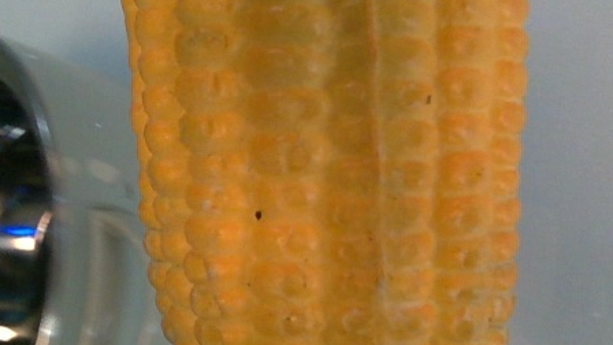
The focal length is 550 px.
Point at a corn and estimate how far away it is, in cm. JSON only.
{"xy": [329, 37], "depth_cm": 5.8}
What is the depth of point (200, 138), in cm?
6.1
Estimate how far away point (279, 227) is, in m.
0.060
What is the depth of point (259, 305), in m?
0.061
